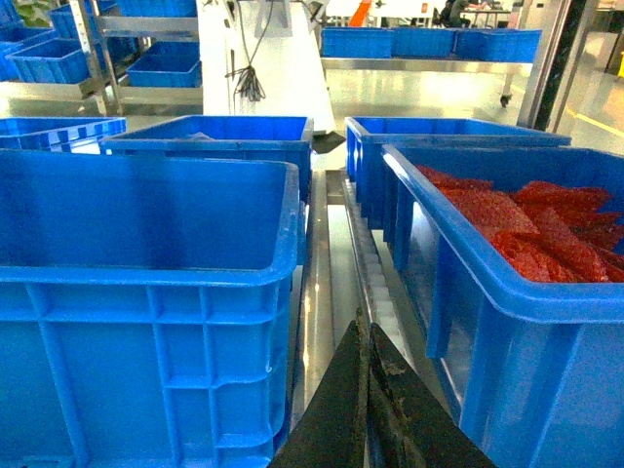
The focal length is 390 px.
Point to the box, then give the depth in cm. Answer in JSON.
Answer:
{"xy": [147, 293], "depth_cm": 20.5}

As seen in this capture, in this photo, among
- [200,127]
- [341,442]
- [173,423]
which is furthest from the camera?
[200,127]

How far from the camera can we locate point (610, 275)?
395mm

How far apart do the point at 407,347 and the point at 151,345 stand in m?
0.284

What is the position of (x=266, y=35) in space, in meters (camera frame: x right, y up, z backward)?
(-0.193, 0.766, -1.439)

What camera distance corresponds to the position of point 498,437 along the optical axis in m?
0.247

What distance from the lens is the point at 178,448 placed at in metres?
0.257

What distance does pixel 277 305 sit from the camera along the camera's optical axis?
22.4cm

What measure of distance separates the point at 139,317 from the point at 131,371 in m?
0.044

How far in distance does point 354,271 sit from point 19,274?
0.506 metres

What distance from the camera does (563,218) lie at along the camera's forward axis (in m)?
0.537

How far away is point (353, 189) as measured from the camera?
36.54 inches

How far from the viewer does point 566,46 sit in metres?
0.793

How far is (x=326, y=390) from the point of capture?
0.072m

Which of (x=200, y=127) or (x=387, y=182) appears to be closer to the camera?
(x=387, y=182)

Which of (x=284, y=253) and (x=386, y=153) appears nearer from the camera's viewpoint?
(x=284, y=253)

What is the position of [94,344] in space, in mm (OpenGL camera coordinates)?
(-130, -59, -224)

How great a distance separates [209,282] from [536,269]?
0.288m
